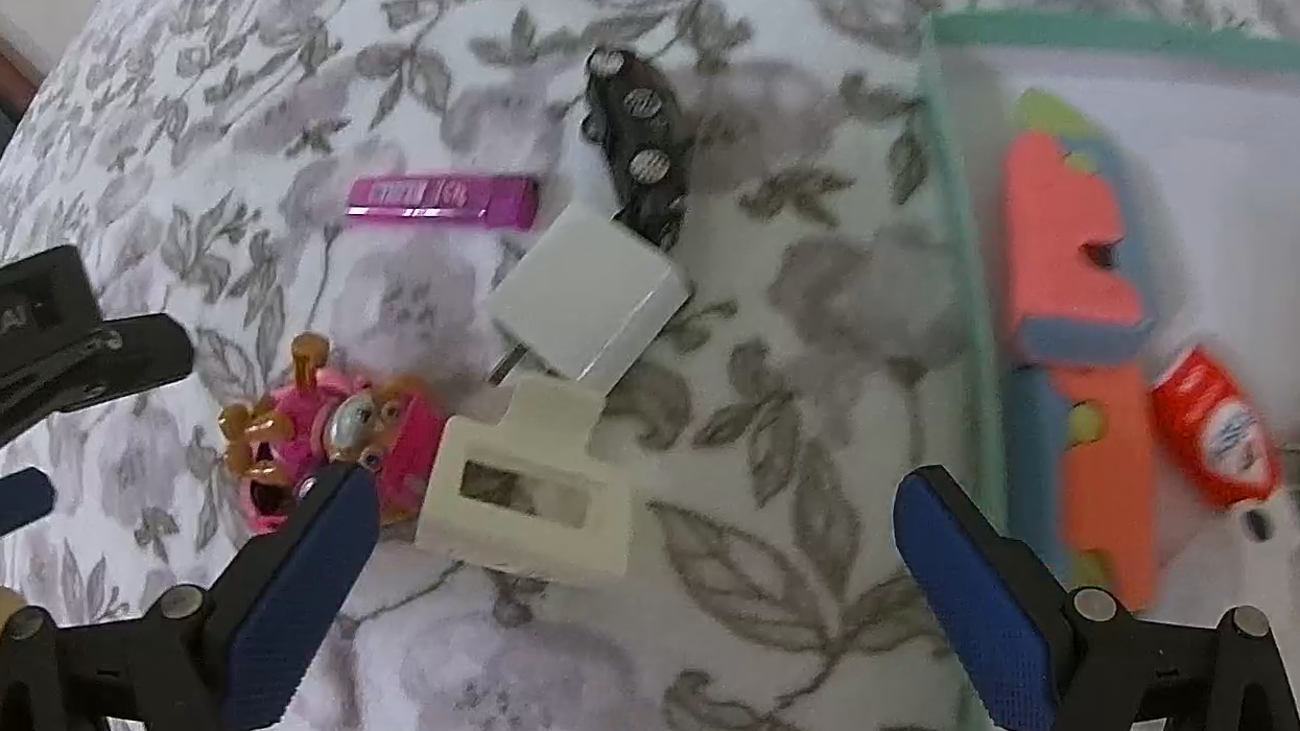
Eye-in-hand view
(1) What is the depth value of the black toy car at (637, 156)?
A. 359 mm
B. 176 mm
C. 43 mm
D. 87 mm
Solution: B.
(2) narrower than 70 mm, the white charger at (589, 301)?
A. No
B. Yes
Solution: B.
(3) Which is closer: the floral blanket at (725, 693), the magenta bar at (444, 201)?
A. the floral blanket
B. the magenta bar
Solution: A.
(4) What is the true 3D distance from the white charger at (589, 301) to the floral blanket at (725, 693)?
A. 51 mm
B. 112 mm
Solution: B.
